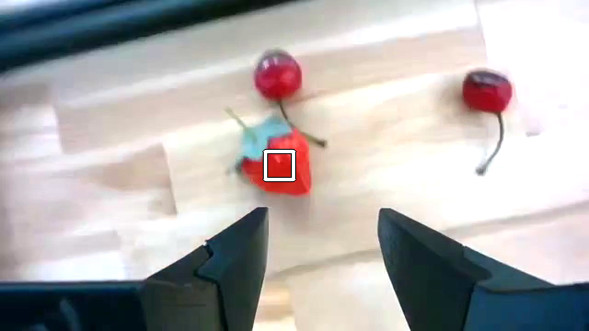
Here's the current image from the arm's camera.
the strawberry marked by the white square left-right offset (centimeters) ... left by 1.8
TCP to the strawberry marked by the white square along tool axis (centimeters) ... 2.3
